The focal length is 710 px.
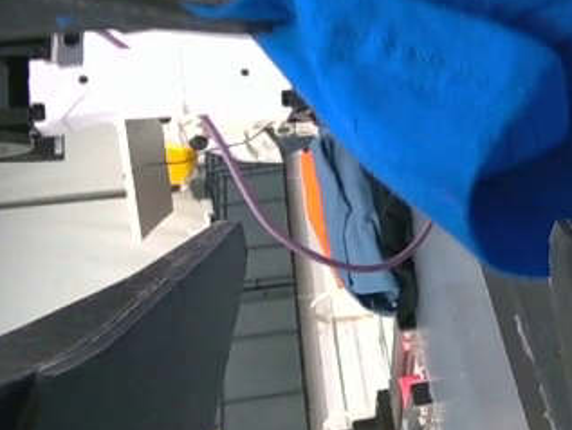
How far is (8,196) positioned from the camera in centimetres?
323.9

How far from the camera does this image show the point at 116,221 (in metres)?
3.170

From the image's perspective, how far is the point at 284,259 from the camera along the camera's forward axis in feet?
9.811

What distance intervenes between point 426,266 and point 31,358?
772mm

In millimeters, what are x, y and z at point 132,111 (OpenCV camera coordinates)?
(-114, -80, 559)

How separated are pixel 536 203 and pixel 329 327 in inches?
104.12

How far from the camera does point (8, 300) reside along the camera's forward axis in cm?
305.5

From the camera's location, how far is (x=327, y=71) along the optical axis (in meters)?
0.162

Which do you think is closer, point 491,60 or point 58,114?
point 491,60

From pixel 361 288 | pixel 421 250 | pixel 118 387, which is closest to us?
pixel 118 387

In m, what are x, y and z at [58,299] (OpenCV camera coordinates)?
(-0.883, 0.322, 3.035)

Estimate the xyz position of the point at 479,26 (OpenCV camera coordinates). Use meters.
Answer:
(0.040, -0.039, 0.142)

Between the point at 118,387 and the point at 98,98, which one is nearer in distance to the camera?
the point at 118,387

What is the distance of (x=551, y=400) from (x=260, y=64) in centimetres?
33.0

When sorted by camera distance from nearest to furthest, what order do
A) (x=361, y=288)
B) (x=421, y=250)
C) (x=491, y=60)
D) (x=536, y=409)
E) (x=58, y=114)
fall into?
1. (x=491, y=60)
2. (x=536, y=409)
3. (x=58, y=114)
4. (x=421, y=250)
5. (x=361, y=288)

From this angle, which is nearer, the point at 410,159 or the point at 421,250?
the point at 410,159

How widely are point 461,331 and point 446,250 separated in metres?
0.082

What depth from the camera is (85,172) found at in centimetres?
325.0

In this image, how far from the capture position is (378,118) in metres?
0.153

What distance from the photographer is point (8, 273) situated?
3.110m

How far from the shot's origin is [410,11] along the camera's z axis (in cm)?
14.9

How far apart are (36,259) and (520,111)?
3172mm

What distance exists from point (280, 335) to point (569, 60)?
273.0 centimetres
